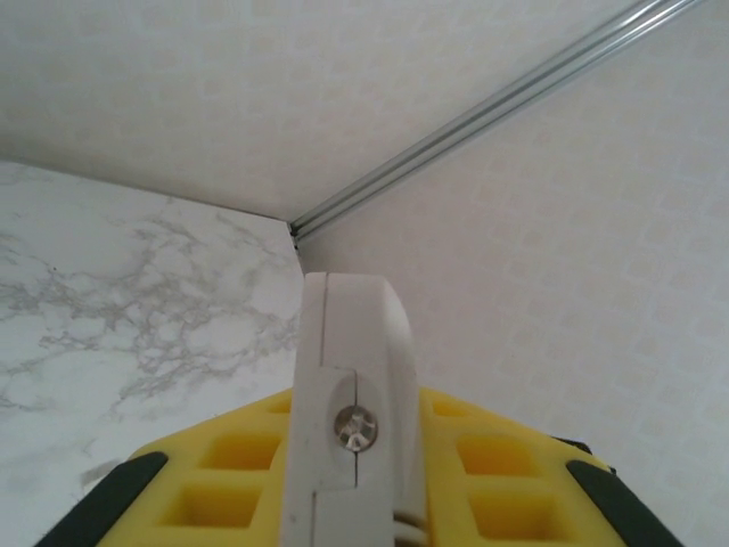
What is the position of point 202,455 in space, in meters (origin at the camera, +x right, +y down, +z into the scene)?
(-0.023, 0.026, 0.064)

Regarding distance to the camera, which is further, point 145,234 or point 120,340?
point 145,234

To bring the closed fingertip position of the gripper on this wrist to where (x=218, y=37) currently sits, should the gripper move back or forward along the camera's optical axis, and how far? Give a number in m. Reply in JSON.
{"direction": "forward", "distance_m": 0.326}

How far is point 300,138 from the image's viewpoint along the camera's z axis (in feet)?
2.067

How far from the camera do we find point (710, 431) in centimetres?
55.6

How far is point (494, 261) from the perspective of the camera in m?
0.708

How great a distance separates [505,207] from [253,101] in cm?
41.0

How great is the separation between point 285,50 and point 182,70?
0.106 m

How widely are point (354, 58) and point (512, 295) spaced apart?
0.412m

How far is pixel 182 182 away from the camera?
635 millimetres

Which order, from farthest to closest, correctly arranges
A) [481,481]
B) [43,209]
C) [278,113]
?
[278,113], [43,209], [481,481]

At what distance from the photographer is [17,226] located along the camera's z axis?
43.9 centimetres

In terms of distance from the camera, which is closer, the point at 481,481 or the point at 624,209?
the point at 481,481

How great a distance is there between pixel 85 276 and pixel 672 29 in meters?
0.808

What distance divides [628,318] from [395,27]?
1.585 ft

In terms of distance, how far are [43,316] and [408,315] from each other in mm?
524

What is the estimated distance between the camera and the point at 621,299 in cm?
61.4

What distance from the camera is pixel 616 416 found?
0.608 meters

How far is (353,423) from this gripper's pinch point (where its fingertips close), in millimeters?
43

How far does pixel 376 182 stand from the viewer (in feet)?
2.643

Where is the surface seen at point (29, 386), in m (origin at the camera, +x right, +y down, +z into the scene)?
(-0.295, 0.102, 0.390)

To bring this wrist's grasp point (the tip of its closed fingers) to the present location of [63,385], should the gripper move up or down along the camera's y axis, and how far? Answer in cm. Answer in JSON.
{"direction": "down", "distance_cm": 7.7}

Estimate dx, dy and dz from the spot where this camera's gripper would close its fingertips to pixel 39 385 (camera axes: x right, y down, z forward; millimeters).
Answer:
(-292, 73, 302)

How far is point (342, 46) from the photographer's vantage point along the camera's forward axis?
1.595ft

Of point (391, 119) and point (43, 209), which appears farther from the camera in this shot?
point (391, 119)

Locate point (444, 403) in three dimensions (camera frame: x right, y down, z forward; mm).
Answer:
(15, 24, 80)

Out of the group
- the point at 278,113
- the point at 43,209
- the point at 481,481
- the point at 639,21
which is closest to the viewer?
the point at 481,481
